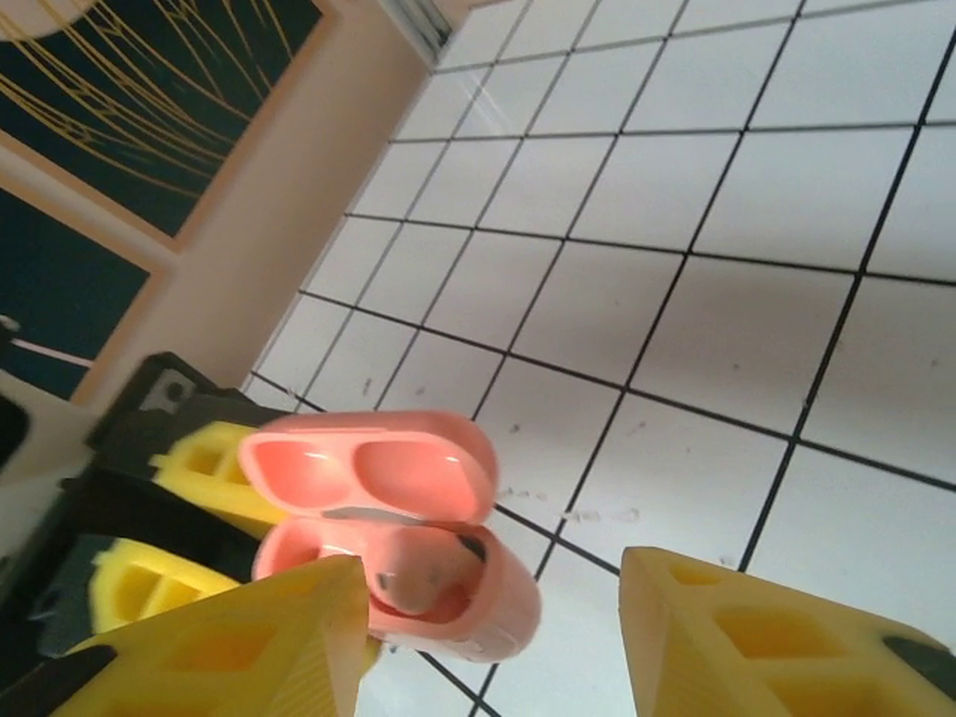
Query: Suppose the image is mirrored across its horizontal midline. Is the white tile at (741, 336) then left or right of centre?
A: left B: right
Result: B
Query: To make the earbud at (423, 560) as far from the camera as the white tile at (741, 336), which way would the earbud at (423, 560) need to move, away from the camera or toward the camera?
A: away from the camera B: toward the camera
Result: A
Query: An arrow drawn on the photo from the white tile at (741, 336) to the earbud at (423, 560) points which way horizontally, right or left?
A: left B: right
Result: A
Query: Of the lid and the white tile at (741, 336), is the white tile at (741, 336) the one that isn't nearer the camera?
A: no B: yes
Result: B
